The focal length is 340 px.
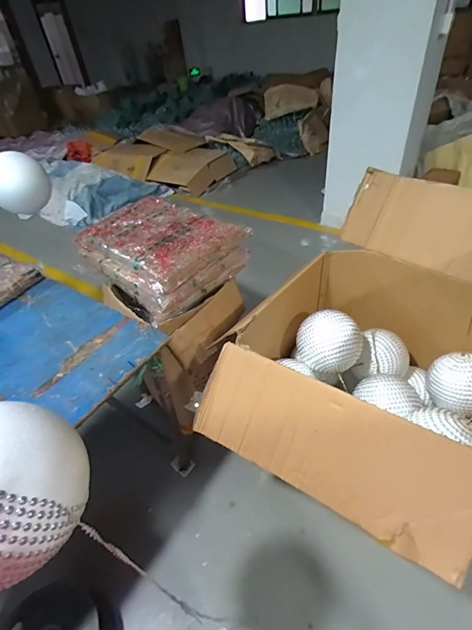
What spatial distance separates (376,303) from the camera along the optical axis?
4.123 ft

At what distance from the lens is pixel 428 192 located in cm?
109.7

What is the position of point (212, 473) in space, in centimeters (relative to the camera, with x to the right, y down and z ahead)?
(-9.7, 65.0, 140.2)

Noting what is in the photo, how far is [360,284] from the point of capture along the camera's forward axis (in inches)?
49.58

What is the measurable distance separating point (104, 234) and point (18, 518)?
117.2 centimetres

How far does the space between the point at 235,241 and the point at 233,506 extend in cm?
99.1

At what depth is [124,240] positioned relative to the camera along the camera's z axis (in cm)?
123.8

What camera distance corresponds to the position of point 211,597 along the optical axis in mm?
1109

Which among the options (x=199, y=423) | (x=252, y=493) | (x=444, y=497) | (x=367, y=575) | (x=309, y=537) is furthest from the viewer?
(x=252, y=493)

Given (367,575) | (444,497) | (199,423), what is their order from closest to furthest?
(444,497)
(199,423)
(367,575)

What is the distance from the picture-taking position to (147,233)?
1.27m

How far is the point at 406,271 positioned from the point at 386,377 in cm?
36.2

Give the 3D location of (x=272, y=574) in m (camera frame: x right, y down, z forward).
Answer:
(0.123, 0.862, 1.136)

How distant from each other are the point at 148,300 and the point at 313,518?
96.7cm

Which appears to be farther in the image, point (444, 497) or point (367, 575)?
point (367, 575)

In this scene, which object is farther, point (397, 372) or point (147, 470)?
point (147, 470)

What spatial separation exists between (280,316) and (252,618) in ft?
3.10

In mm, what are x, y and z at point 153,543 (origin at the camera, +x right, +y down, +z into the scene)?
(-294, 818, 1221)

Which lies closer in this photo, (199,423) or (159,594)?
(199,423)

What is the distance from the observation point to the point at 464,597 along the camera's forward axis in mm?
1011

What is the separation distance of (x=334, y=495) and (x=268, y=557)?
2.030ft

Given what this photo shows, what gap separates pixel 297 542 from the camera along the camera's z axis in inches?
46.64

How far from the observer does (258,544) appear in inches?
47.52
